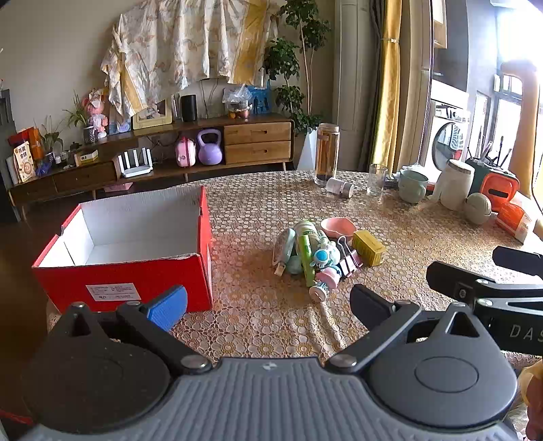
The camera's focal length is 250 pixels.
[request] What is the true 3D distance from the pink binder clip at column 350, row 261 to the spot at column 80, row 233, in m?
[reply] 0.519 metres.
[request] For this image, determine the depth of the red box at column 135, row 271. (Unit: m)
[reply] 0.282 metres.
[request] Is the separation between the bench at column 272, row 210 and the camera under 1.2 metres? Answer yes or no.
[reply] Yes.
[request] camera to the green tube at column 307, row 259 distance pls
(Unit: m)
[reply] 0.393 metres.
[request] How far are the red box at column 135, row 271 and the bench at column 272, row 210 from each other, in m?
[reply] 0.374 metres.
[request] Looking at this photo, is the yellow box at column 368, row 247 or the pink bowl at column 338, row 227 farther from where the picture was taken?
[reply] The pink bowl.
